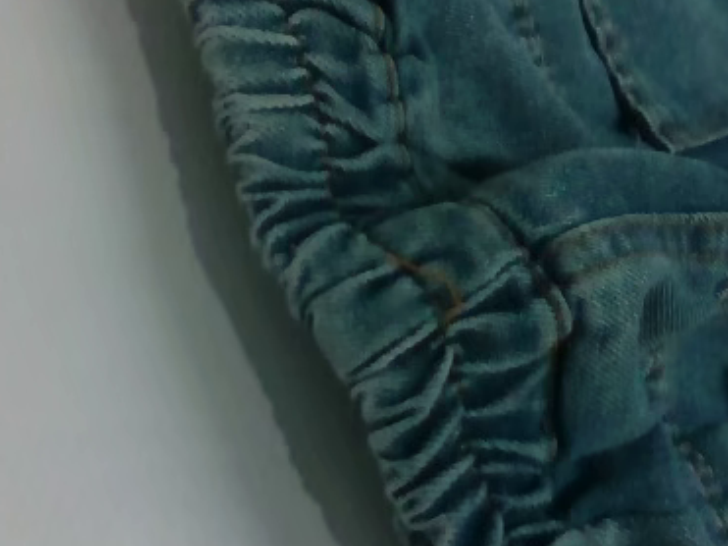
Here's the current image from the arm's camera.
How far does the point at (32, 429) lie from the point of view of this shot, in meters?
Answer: 0.185 meters
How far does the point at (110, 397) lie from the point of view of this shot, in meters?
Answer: 0.195 meters
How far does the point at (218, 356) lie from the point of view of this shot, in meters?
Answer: 0.211 meters
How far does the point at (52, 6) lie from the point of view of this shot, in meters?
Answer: 0.211 meters
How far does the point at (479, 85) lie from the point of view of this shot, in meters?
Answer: 0.254 meters
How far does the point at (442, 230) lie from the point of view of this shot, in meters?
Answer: 0.220 meters
